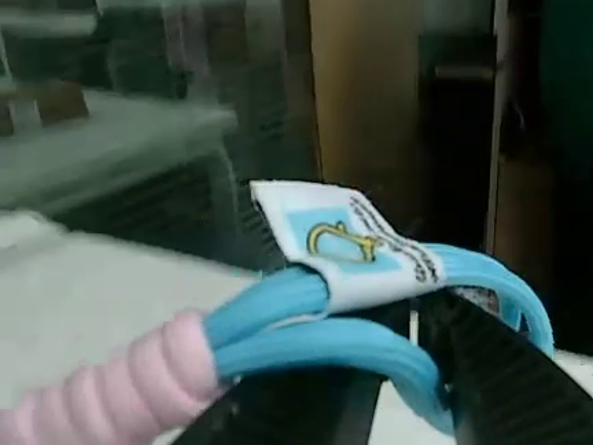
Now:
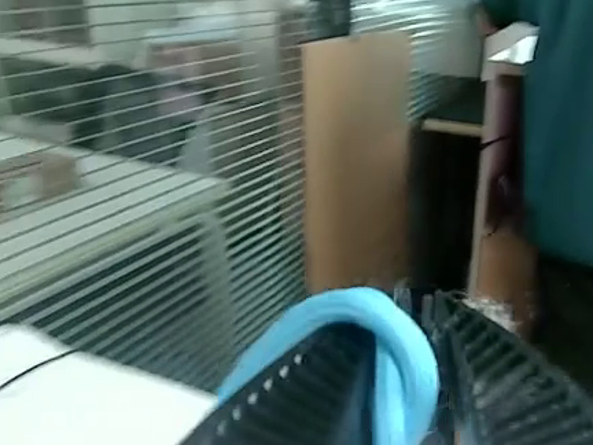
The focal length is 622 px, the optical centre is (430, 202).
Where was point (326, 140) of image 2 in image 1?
[333, 74]
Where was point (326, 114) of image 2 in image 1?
[332, 46]
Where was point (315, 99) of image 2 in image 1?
[321, 26]
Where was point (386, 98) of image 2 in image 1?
[394, 39]
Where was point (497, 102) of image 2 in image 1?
[511, 24]
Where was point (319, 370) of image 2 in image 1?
on the gripper
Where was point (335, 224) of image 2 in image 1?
[345, 165]
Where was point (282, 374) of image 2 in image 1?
on the gripper
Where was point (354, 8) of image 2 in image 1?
out of view
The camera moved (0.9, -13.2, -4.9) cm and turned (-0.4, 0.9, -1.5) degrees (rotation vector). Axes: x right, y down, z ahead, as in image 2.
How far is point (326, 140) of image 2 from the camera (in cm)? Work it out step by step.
In image 1: (333, 74)
Lens distortion: small
With the camera's turn undone = (333, 74) rotated by (0.4, -0.9, 1.5) degrees = (326, 67)
Disparity in y = 67 - 140 = -73 px
Pixels from centre = 67 - 202 = -135 px
Depth = (focal length * move down - pixels from centre * move ahead) / disparity = (622 * (-13.2) - (-135) * (-4.9)) / (-73) = (-8210.4 - 661.5) / (-73) = -8871.9 / (-73) = 121.5 cm
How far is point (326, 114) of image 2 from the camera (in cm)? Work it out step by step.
In image 1: (332, 46)
Lens distortion: small
With the camera's turn undone = (332, 46) rotated by (0.4, -0.9, 1.5) degrees = (326, 38)
Disparity in y = 38 - 114 = -76 px
Pixels from centre = 38 - 202 = -164 px
Depth = (focal length * move down - pixels from centre * move ahead) / disparity = (622 * (-13.2) - (-164) * (-4.9)) / (-76) = (-8210.4 - 803.6) / (-76) = -9014 / (-76) = 118.6 cm
